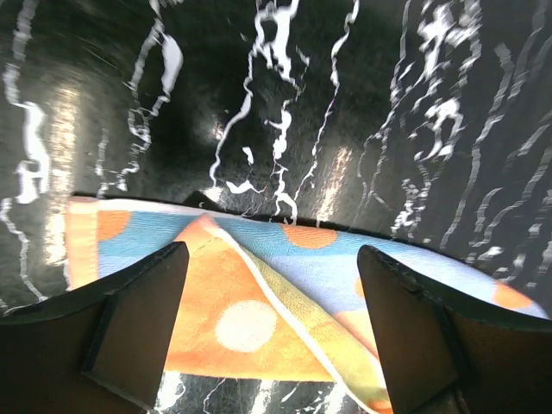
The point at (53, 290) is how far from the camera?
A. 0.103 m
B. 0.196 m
B
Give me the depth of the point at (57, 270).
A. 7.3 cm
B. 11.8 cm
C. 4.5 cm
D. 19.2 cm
D
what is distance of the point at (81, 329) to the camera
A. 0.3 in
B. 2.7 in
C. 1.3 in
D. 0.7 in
B
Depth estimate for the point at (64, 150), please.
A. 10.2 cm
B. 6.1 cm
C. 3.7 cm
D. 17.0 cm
D
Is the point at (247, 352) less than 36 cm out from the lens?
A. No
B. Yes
B
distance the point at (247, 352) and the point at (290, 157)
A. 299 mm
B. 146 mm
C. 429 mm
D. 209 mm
B
